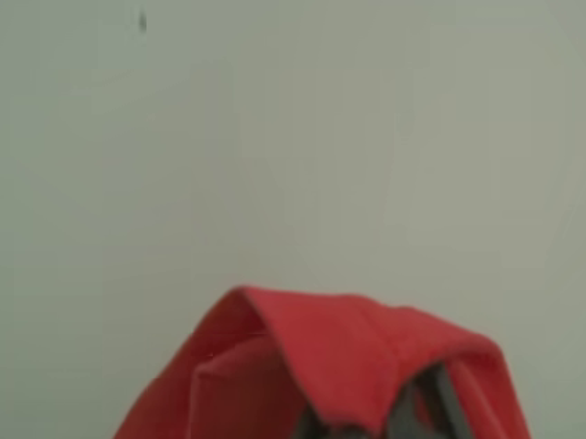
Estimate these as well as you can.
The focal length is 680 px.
Say whether pixel column 42, row 180 is located less than 170 millimeters from the camera that shot this. Answer: No
What depth does the camera see the pale wall near column 174, row 82 at in mm? Tell me briefly. Answer: The camera is 394 millimeters from the pale wall near column 174, row 82.
Tell me how far it is between the pale wall near column 174, row 82 and pixel column 281, row 224. Give it in mm. Tell me briefly. Answer: Looks like 113 millimeters.
Tell me how far it is between pixel column 300, row 232 and pixel column 427, row 6. Give it in mm. Tell me briefly. Answer: approx 166 millimeters
